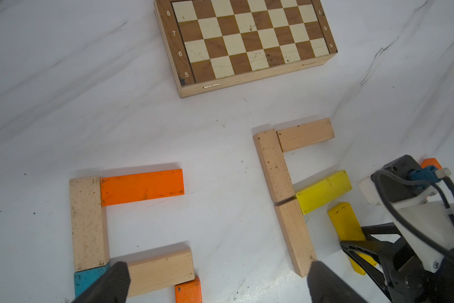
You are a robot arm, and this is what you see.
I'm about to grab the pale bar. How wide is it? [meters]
0.030 m

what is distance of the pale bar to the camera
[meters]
0.278 m

